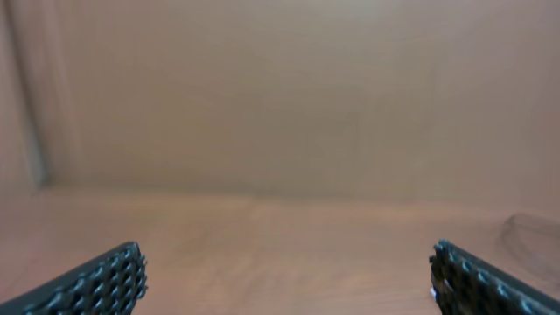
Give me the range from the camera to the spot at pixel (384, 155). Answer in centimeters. 63.1 cm
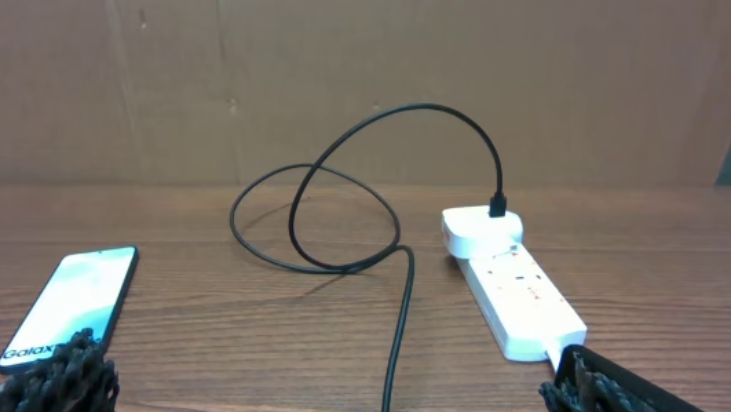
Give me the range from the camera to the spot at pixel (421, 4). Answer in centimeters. 53.5 cm
